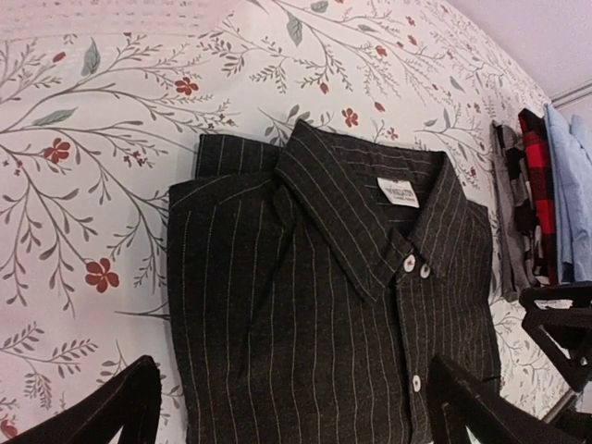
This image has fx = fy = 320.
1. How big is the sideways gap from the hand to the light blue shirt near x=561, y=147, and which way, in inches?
right 11.7
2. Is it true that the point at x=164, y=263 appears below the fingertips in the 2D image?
No
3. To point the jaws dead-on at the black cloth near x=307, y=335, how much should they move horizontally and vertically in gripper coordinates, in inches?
right 0.3, then down 1.4
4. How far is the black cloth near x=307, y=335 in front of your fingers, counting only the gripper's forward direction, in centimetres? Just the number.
5.2
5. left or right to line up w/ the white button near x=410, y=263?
right
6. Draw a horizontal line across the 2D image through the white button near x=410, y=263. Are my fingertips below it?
Yes
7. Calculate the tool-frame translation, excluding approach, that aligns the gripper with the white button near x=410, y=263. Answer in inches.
right 3.0, then down 0.9
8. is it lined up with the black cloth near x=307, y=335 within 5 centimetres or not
Yes
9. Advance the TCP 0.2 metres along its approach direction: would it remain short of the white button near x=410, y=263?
No
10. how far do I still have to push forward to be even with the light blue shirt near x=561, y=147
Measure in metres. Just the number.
0.204
